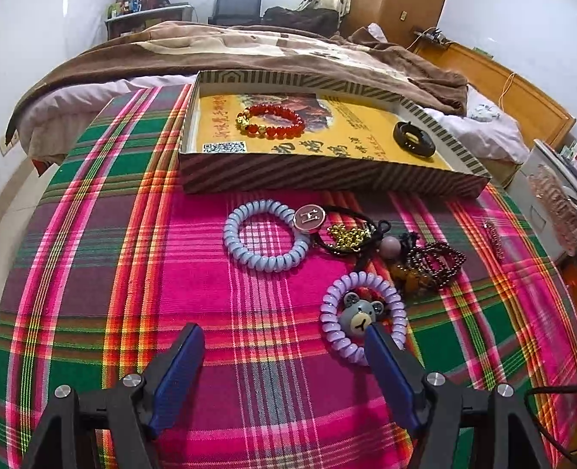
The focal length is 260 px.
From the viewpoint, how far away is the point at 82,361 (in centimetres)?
9.3

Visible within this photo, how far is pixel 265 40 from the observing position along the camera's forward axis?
0.926m

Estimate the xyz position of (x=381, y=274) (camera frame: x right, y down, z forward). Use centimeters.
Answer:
(6.0, 2.5, 16.3)

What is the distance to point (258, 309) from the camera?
13.4 cm

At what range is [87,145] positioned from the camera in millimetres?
214

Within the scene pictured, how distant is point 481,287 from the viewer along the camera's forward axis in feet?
0.565

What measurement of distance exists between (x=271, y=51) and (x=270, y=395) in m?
1.015

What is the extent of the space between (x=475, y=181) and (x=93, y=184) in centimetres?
37.7

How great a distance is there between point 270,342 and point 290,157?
11.9 cm

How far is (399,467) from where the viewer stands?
0.273ft

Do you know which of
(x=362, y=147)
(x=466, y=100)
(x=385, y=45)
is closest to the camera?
(x=362, y=147)

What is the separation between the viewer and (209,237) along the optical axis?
0.524ft

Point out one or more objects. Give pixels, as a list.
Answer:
- purple bear hair tie (363, 319)
- black band (414, 138)
- red bead bracelet (270, 120)

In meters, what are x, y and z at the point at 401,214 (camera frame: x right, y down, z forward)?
(0.096, -0.018, 0.209)

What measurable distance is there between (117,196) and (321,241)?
155 millimetres

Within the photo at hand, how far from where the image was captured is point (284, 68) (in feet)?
2.067

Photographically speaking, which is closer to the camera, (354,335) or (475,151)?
(354,335)

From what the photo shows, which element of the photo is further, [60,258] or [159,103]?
[159,103]
